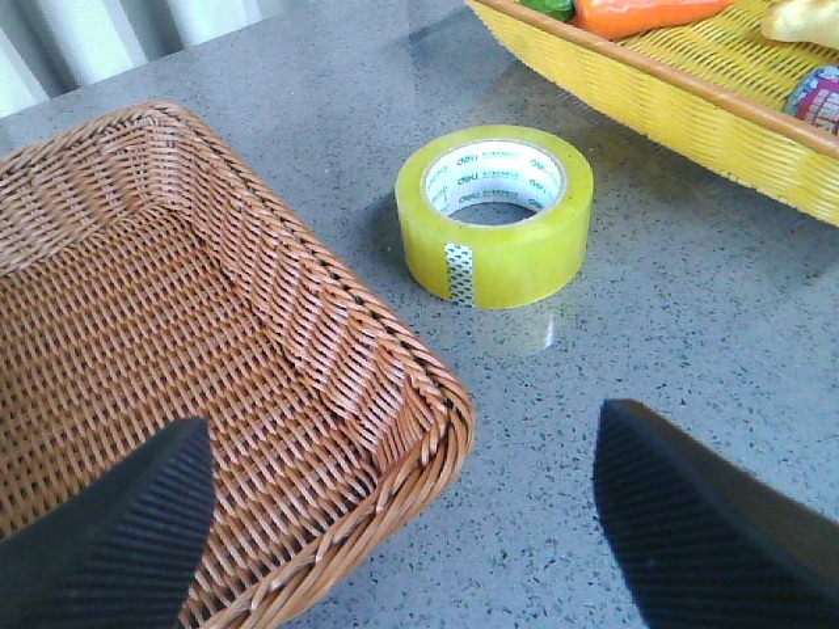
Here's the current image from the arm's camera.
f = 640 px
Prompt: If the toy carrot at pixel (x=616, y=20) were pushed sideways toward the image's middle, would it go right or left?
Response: left

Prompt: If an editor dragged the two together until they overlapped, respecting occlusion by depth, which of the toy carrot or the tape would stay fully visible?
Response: the tape

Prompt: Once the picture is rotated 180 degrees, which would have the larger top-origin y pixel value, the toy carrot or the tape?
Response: the toy carrot

